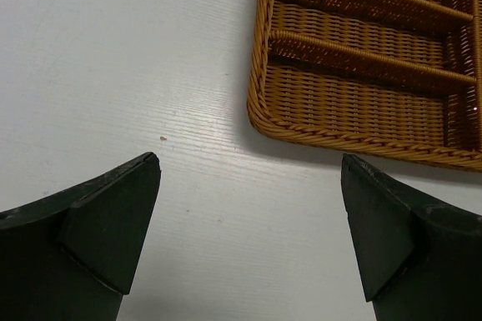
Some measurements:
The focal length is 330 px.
**What is the forward (approach-axis) distance from the jaw tips to the brown wicker tray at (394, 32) in inches? Number only.**
11.3

**My fingers vs the brown wicker tray: how far apart, left to right in inches? Number only. Use signs: + is right.**
7.1

